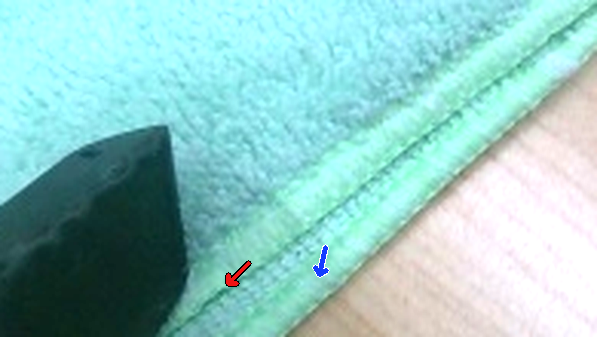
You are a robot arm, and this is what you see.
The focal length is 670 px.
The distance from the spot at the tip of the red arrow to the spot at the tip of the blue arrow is 0.01 metres.
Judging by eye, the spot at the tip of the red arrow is 0.09 metres from the camera.
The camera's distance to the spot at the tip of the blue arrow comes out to 0.09 metres.
